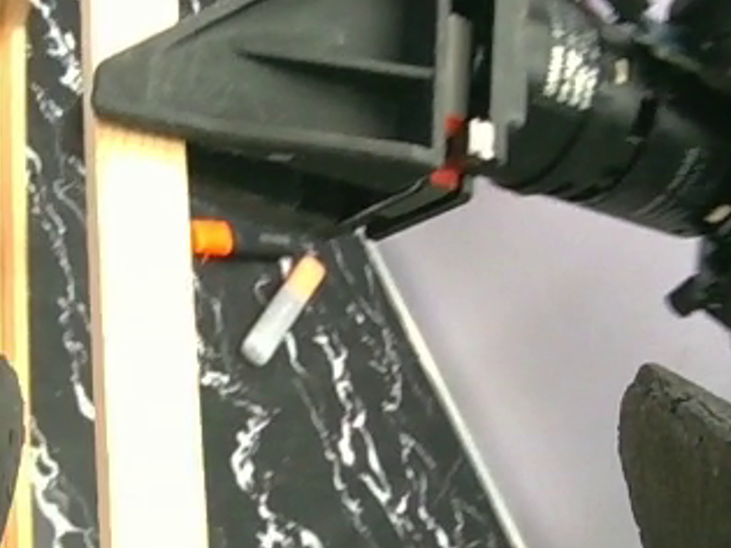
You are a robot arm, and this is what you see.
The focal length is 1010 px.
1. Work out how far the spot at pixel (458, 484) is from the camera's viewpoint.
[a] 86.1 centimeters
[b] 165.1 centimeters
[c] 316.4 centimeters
[a] 86.1 centimeters
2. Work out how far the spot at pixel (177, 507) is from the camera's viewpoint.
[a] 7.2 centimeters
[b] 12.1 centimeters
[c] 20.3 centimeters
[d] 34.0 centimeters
[c] 20.3 centimeters
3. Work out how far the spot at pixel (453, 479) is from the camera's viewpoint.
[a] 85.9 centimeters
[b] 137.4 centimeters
[a] 85.9 centimeters
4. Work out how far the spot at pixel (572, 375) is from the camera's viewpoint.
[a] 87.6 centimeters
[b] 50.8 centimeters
[a] 87.6 centimeters
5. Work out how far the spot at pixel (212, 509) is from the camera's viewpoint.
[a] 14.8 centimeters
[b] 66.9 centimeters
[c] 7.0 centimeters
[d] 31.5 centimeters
[b] 66.9 centimeters
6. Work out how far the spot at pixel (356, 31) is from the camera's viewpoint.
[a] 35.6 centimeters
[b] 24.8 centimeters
[b] 24.8 centimeters
